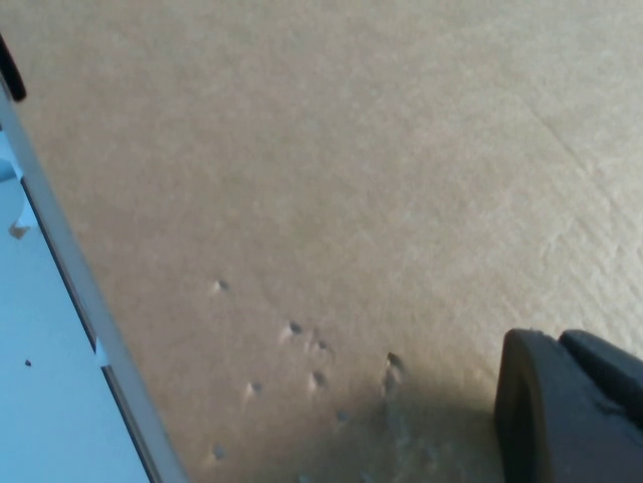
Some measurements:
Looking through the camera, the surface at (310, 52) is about 151 mm away.
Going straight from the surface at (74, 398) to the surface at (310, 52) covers 332 mm.
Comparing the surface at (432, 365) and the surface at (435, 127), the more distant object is the surface at (435, 127).
